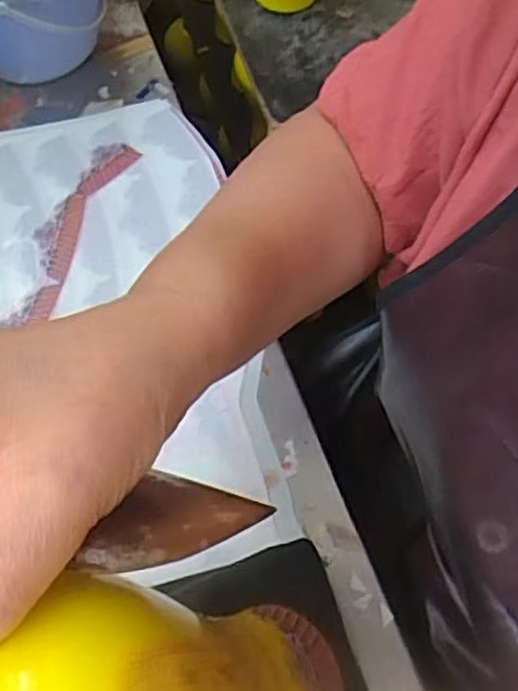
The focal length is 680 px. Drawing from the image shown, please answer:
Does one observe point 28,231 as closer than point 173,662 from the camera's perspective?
No

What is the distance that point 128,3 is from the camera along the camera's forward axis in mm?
606

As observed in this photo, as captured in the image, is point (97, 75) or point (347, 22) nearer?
point (97, 75)

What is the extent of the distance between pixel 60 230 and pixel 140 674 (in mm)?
384

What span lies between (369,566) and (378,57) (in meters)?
0.276

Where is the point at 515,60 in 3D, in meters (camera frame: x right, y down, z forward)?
(0.092, -0.102, 0.236)

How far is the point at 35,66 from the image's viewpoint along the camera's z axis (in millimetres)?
573

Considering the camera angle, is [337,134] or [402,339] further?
[337,134]

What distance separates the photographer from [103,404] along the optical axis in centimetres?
18.6

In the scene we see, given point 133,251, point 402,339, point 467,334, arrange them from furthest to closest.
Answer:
point 133,251 > point 402,339 > point 467,334

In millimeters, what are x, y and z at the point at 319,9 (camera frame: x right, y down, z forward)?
(65, -367, 712)

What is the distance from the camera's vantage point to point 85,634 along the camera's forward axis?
0.598 ft

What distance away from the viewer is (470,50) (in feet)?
0.821

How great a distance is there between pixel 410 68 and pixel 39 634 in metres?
0.251

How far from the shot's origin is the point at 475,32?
24.6 cm

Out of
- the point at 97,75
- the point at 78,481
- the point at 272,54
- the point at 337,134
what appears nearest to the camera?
the point at 78,481

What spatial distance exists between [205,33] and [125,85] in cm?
71.9

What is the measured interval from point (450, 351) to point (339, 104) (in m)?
0.137

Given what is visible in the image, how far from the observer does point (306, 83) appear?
66.8 centimetres

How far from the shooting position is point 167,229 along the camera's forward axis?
50.5 centimetres

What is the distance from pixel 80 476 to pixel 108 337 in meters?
0.042

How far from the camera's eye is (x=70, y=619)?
184 mm

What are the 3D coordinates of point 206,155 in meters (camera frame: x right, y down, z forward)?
(-0.042, -0.151, 0.526)
